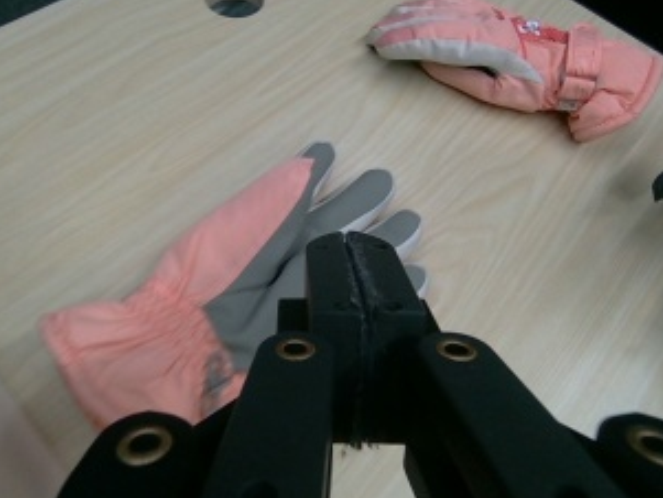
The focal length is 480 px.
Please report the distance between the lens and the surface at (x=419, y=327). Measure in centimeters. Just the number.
8.0
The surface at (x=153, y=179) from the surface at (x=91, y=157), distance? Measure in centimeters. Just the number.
4.5
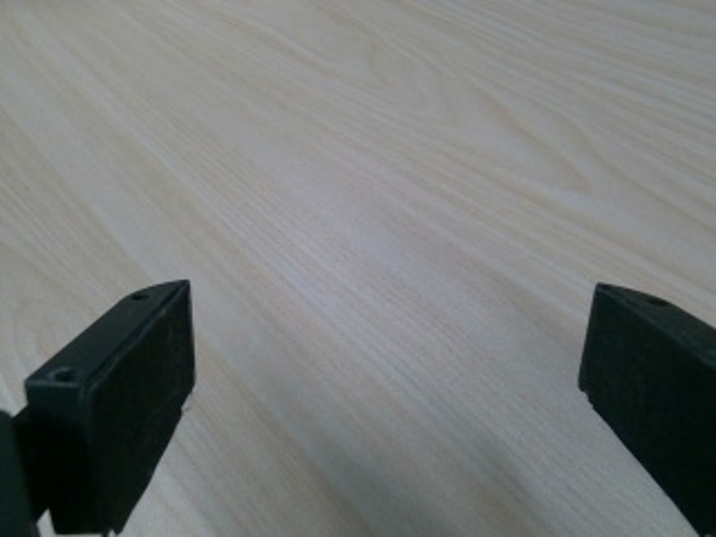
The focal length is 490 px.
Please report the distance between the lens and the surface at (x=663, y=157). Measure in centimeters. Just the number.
18.2
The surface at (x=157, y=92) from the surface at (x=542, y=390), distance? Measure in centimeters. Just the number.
20.0
